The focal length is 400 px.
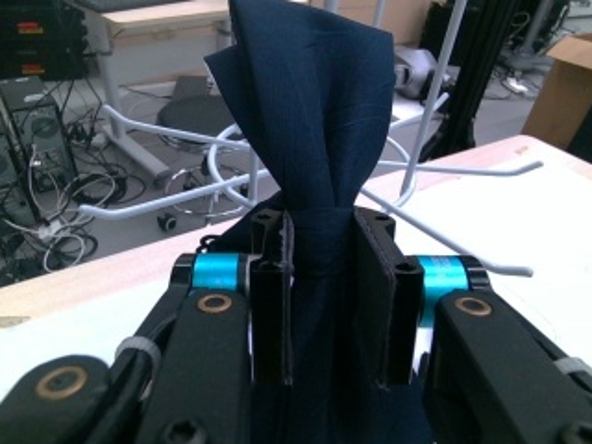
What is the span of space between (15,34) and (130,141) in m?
1.096

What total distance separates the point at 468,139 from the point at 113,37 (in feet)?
4.593

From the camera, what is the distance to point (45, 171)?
141.3cm

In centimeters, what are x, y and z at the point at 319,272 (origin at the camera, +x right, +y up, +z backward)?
(0.6, -1.3, -10.0)

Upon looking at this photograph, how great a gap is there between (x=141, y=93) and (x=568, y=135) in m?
2.307

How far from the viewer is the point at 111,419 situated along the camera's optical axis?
5.2 centimetres

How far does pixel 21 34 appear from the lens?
210.8cm

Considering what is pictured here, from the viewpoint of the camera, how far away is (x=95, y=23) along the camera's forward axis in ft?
4.787

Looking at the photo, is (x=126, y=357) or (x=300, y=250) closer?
(x=126, y=357)

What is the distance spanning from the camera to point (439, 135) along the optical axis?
1.565 metres

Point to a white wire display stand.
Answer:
(444, 243)

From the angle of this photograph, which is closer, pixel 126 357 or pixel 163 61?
pixel 126 357

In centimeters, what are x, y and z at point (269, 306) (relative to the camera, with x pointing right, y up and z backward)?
(-0.5, -1.7, -8.0)

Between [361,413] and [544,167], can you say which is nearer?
[361,413]

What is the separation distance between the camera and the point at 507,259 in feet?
1.529

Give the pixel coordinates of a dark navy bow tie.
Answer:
(313, 102)

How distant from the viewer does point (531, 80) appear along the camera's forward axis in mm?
3060

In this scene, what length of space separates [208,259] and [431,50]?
3418 millimetres

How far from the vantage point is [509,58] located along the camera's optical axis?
10.759 feet
